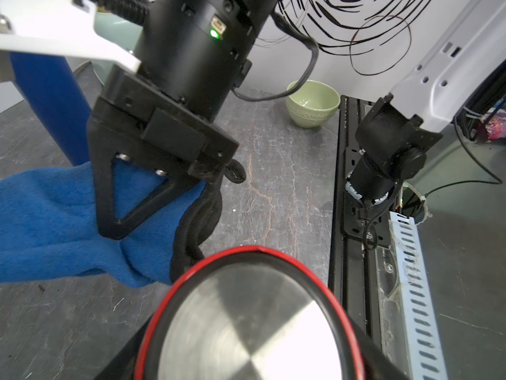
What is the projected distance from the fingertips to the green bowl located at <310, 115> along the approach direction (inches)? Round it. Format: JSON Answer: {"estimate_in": 16}
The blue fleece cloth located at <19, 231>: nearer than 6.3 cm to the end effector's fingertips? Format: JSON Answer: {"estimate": false}
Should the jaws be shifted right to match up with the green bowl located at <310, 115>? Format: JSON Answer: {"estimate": true}
